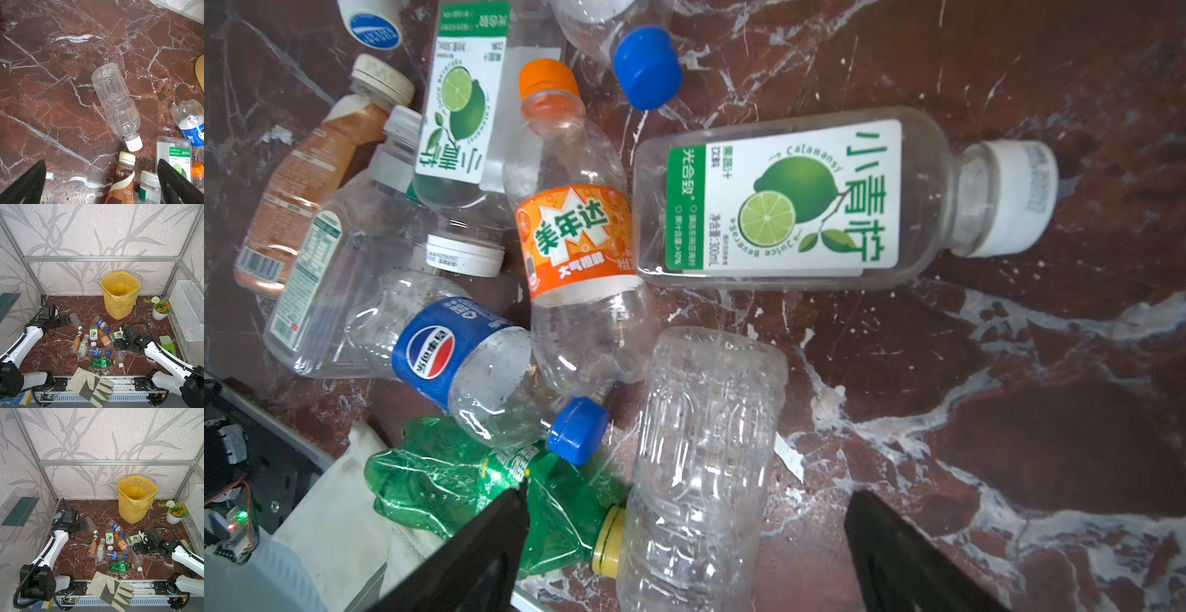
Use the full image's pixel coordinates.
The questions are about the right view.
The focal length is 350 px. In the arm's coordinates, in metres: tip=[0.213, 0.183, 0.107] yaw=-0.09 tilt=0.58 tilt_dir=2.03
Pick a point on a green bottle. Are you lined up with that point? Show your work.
Green bottle: at (458, 477)
Spot straight below the gripper: (713, 448)
Gap right in the image ≈ -0.152 m
Gap up in the image ≈ -0.038 m
Image right, in the arm's axes = (cos(yaw), sin(yaw)) = (cos(-0.09), sin(-0.09)) = (0.996, -0.090)
Image up, in the arm's axes = (-sin(yaw), cos(yaw)) = (0.090, 0.996)
Move = gap right * image right + gap up * image up = -0.152 * (0.996, -0.090) + (-0.038) * (0.090, 0.996) = (-0.155, -0.024) m
Target = tip + move = (0.213, 0.183) + (-0.155, -0.024) = (0.058, 0.159) m
Distance to move = sqrt((-0.155)^2 + (-0.024)^2) = 0.157 m
Lined up (within 0.02 m)? 0.157 >= 0.02, so no
